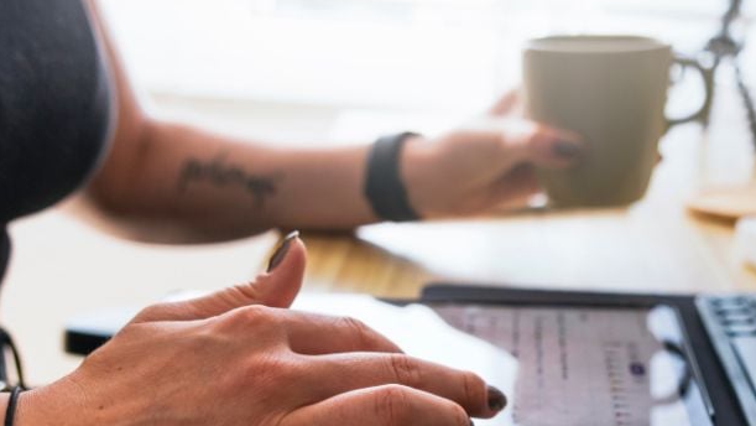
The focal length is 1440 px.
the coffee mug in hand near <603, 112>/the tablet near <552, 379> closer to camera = The tablet.
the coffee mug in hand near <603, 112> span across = 0.09 m.
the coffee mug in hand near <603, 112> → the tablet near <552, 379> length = 0.18 m.
